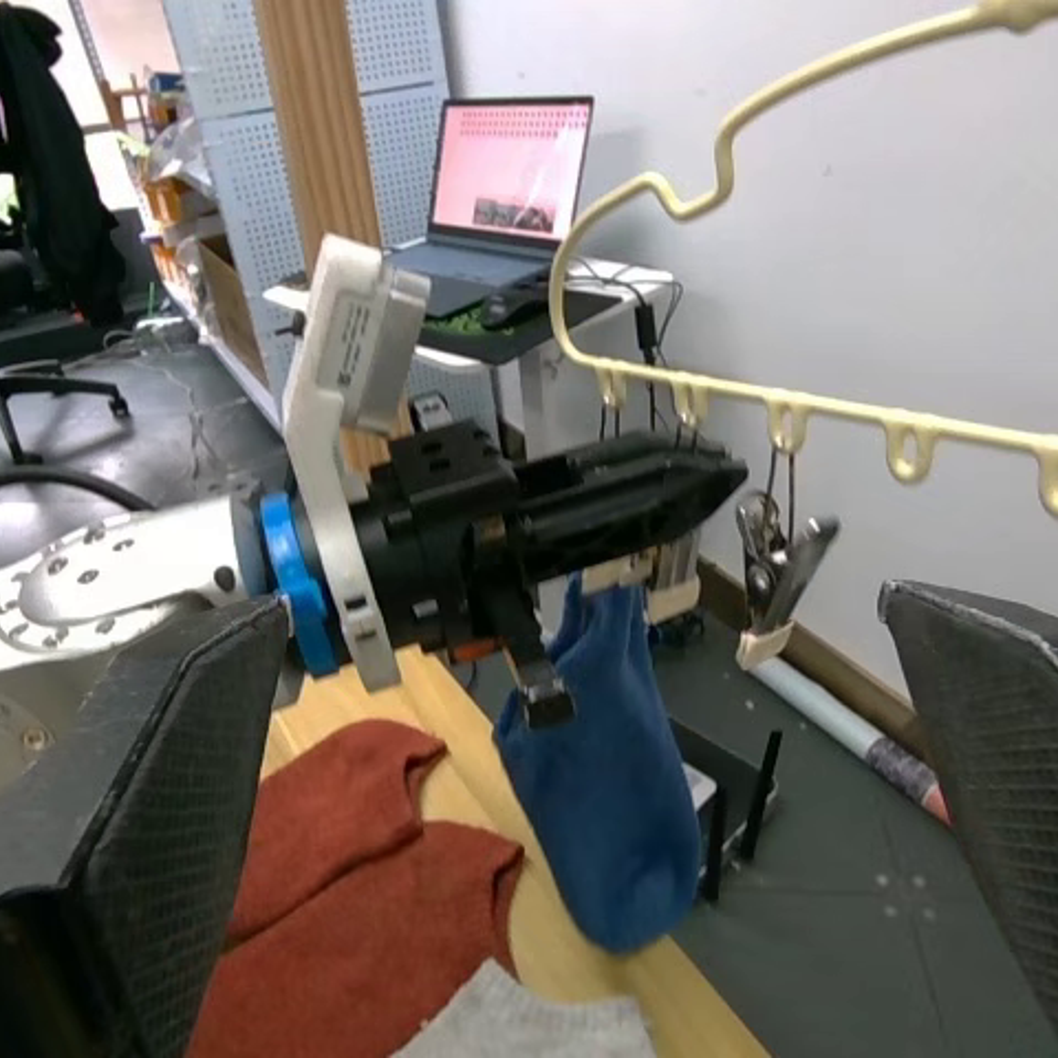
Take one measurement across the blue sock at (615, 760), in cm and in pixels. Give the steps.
Real span ≈ 6.9 cm
Edges: (515, 785), (677, 746)
Apparent span = √((677 − 515)² + (785 − 746)²) = 167 px
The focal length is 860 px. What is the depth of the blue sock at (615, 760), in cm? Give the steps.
Distance from the camera = focal length × real span / apparent span = 860 × 6.9 / 167 = 35.5 cm
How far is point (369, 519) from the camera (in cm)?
22.5
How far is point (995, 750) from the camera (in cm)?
8.4
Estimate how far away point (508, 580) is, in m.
0.23
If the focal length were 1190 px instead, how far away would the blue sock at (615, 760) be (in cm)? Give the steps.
Distance from the camera = focal length × real span / apparent span = 1190 × 6.9 / 167 = 49.2 cm
